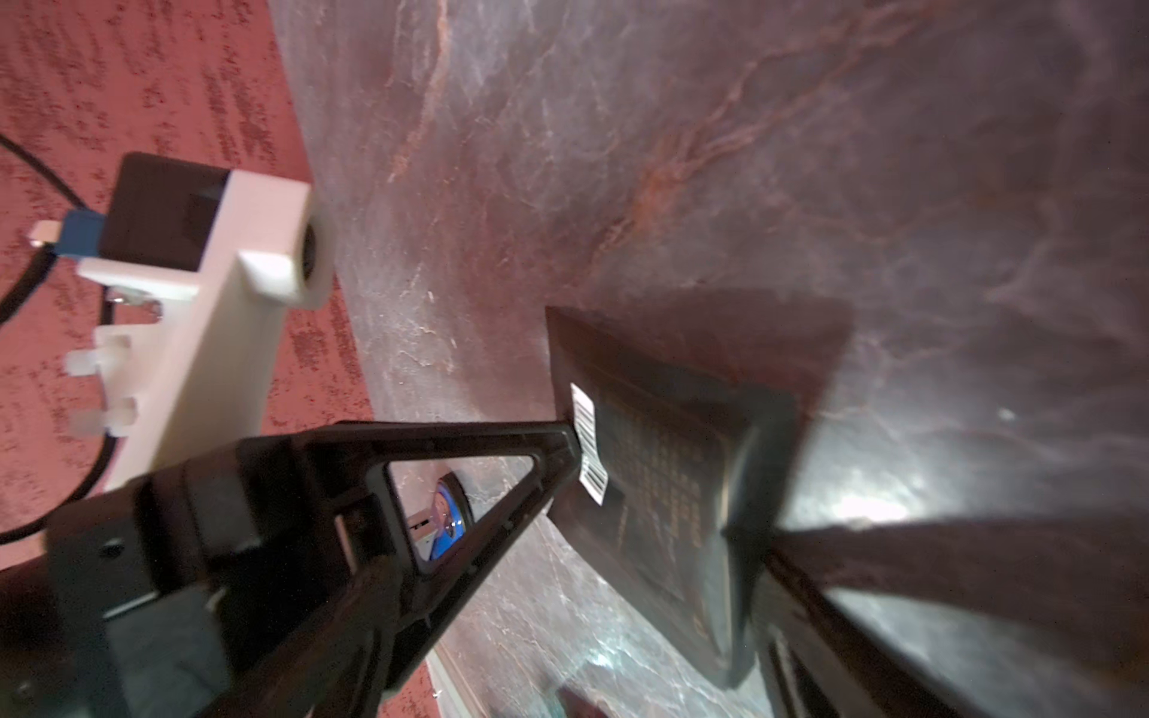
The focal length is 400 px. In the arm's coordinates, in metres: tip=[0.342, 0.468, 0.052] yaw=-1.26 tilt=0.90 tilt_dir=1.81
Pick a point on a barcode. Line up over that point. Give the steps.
Barcode: at (592, 474)
Going straight down, the gripper lands at: (669, 508)
Error right in the picture ≈ -0.027 m
Error up in the picture ≈ -0.004 m
Picture right, in the arm's axes = (cos(yaw), sin(yaw)) = (cos(-1.26), sin(-1.26)) = (0.306, -0.952)
Picture up, in the arm's axes = (-sin(yaw), cos(yaw)) = (0.952, 0.306)
Move = error right × picture right + error up × picture up = -0.027 × (0.306, -0.952) + (-0.004) × (0.952, 0.306) = (-0.012, 0.024) m
New position = tip + move = (0.342, 0.468) + (-0.012, 0.024) = (0.330, 0.492) m
Length of the move = √((-0.012)² + 0.024²) = 0.027 m
Already lined up (within 0.02 m)? 0.027 ≥ 0.02, so no
